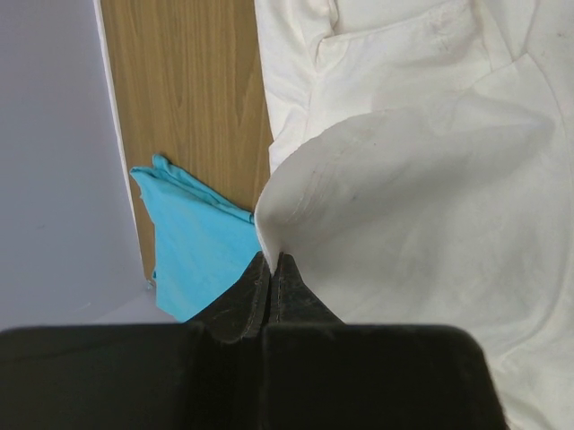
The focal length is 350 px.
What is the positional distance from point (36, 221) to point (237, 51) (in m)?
0.37

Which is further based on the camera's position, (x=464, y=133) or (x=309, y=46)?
(x=309, y=46)

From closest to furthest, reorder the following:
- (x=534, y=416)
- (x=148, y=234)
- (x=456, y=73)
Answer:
(x=456, y=73) < (x=534, y=416) < (x=148, y=234)

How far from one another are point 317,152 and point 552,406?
0.23 meters

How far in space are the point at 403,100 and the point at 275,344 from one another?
218mm

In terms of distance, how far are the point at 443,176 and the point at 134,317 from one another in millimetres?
603

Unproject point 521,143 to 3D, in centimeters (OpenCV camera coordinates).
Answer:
(12.8, -4.2, 19.1)

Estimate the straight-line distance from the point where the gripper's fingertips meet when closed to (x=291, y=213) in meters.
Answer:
0.03

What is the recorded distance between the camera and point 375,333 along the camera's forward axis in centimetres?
3.3

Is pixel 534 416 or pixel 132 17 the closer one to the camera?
pixel 534 416

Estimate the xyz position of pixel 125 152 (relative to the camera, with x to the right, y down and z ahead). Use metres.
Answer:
(-0.236, -0.097, 0.502)

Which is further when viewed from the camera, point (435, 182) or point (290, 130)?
point (290, 130)

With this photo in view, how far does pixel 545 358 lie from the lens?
22.2 centimetres

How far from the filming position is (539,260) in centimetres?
20.8

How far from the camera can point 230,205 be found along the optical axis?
0.38m

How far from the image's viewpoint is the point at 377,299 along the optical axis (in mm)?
231

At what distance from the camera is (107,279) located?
23.74 inches

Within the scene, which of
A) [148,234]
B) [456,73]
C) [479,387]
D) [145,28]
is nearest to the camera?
[479,387]

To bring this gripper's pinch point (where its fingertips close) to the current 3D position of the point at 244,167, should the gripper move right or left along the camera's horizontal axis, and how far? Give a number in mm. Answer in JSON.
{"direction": "left", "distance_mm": 39}

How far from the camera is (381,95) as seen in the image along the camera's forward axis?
0.23 m

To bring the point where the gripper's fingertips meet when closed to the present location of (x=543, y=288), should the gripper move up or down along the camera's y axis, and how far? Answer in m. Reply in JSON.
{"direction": "down", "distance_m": 0.026}

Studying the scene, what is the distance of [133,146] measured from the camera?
1.574 feet

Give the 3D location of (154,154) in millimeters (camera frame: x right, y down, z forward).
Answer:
(-174, -85, 452)

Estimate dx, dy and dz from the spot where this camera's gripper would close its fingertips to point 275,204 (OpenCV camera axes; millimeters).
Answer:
(0, -23, 11)

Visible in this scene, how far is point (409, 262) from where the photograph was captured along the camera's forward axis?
23.3 centimetres

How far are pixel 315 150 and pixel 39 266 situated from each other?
495 mm

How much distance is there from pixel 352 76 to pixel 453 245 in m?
0.13
